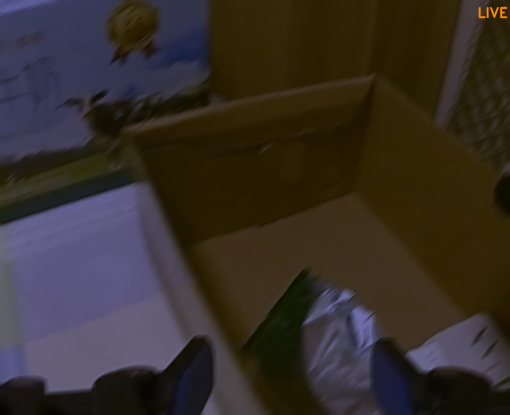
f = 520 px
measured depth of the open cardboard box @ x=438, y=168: 36.6 centimeters.
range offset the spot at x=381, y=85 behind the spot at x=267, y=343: 8.0 centimeters.
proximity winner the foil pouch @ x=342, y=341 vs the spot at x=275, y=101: The foil pouch @ x=342, y=341.
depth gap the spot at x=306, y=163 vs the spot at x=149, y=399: 33.0 centimeters.
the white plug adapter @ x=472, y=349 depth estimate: 32.0 centimeters.
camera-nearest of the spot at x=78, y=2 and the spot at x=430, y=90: The spot at x=78, y=2.
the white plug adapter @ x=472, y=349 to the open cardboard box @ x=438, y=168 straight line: 13.4 centimeters.
